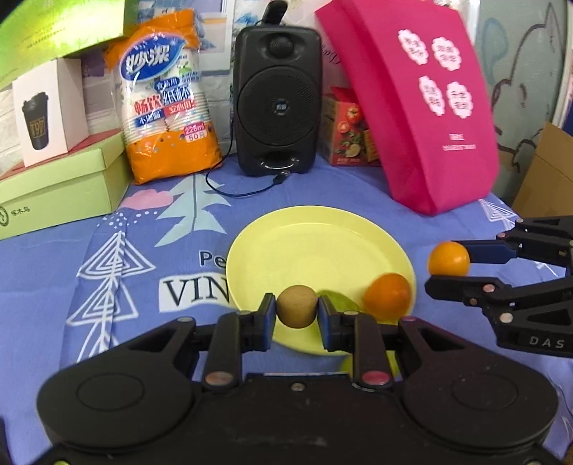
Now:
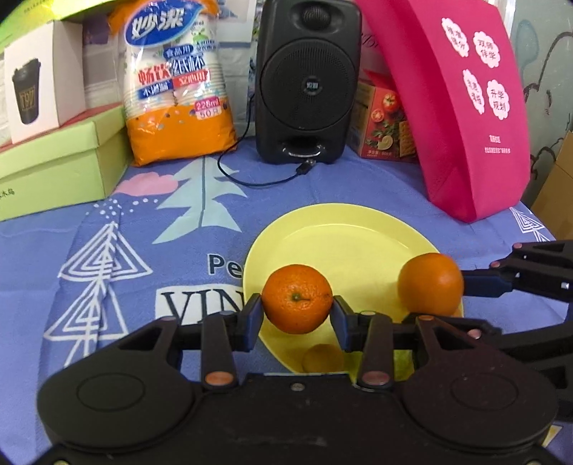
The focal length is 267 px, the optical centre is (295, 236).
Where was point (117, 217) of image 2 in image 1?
[124, 227]
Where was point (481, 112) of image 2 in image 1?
[439, 113]
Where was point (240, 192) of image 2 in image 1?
[225, 202]
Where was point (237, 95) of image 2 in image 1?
[221, 118]
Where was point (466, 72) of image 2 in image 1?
[423, 78]
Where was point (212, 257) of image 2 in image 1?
[202, 252]
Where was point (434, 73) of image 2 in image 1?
[388, 85]
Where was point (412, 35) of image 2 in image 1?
[368, 52]
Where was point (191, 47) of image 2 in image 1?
[177, 79]
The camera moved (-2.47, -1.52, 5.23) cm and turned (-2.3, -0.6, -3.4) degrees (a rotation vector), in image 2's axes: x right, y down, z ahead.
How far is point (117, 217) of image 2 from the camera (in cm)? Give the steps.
In image 1: (124, 227)
Lens distortion: too large to triangulate
Estimated depth ≈ 23.0 cm
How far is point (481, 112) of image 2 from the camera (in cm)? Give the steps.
In image 1: (439, 113)
Lens distortion: too large to triangulate
Estimated depth ≈ 28.9 cm
